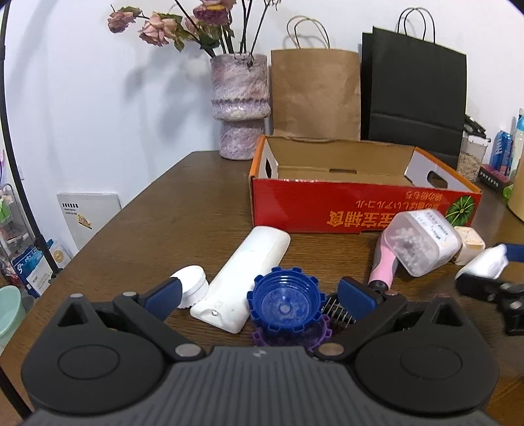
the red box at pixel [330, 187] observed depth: 25.5 centimeters.
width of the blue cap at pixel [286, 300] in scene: 5.4 centimeters.
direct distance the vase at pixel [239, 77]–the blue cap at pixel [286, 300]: 44.4 centimeters.
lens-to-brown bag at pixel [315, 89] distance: 48.4 centimeters.
